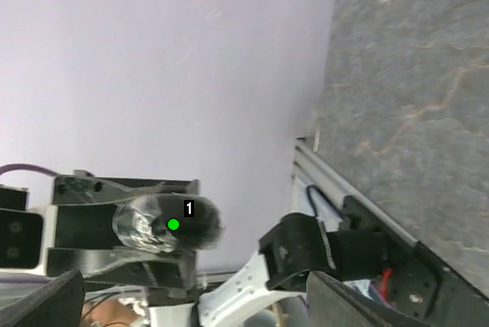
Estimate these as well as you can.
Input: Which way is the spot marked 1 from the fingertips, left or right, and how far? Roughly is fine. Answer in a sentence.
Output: That's 9 millimetres left.
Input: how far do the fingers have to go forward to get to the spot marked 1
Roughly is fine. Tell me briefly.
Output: 21 millimetres more.
